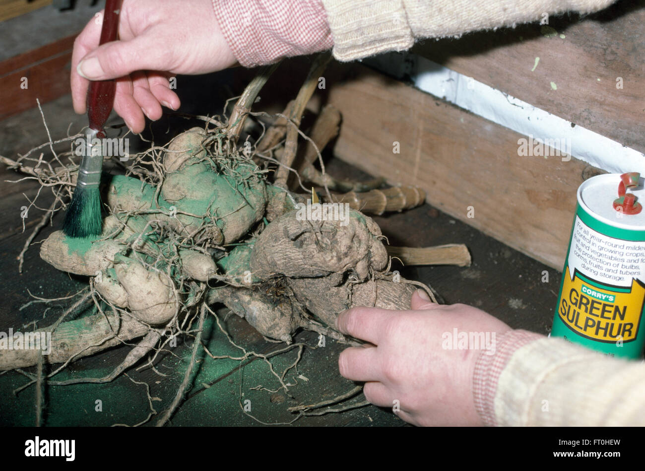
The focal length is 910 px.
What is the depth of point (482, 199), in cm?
88.9
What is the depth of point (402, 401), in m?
0.635
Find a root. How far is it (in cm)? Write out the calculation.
Pixel: (187, 373)
Edges: (162, 426), (205, 304)
Span in pixels = sqrt((205 - 162)^2 + (426 - 304)^2) = 129 px
Real span ≈ 10.0 cm
Depth = focal length * real span / span in pixels = 910 * 10.0 / 129 = 70.5 cm
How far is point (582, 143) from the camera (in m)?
0.791
